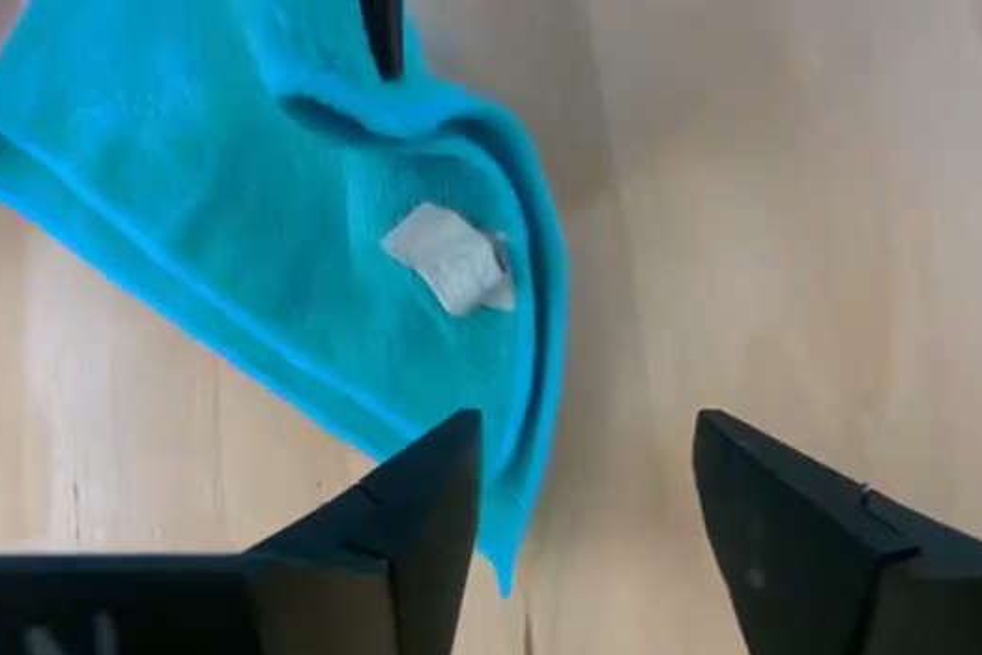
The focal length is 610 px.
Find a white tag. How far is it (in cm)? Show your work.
Pixel: (451, 261)
Edge pixels: (433, 289), (487, 233)
Apparent span = √((487 − 433)² + (289 − 233)²) = 78 px
Real span ≈ 2.1 cm
Distance = focal length × real span / apparent span = 610 × 2.1 / 78 = 16.4 cm
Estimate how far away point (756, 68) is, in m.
0.161
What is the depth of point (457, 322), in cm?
16.9
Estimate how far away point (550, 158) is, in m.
0.175
